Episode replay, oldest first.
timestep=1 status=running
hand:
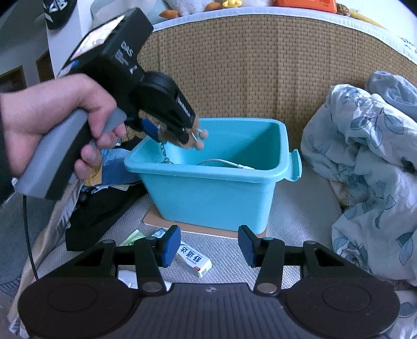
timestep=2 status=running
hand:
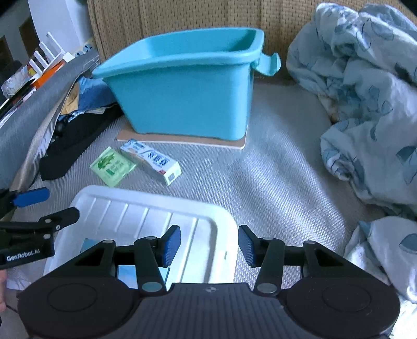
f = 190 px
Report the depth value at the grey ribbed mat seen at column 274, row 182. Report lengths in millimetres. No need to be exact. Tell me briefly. Approximately 249 mm.
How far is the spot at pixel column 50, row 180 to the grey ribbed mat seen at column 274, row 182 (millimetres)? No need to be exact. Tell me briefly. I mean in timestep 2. I'd say 442 mm.
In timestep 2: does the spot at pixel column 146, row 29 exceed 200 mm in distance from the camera Yep
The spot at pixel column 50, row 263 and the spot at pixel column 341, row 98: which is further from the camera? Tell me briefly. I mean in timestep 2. It's the spot at pixel column 341, row 98.
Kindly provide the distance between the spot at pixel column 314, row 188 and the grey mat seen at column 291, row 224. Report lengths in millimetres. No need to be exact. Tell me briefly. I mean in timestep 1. approx 106 mm
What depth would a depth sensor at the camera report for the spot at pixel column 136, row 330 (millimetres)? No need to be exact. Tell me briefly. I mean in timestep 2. It's about 36 mm away.
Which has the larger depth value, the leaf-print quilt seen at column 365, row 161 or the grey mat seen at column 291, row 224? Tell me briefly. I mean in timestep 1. It would be the grey mat.
